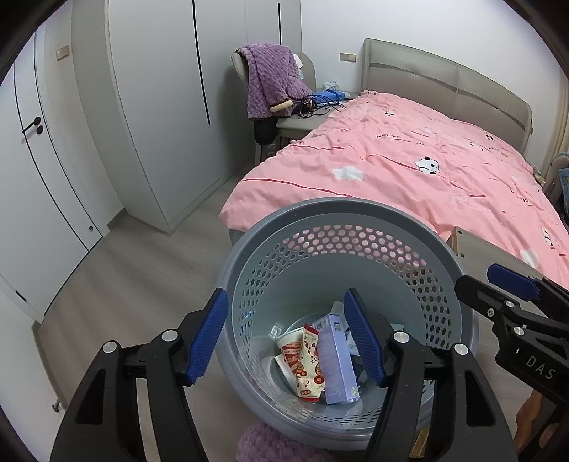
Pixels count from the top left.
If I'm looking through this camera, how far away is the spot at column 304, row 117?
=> 43.3 inches
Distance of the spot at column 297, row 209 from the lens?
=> 9.9 inches
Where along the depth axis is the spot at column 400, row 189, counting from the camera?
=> 17.2 inches
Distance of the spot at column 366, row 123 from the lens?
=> 32.5 inches
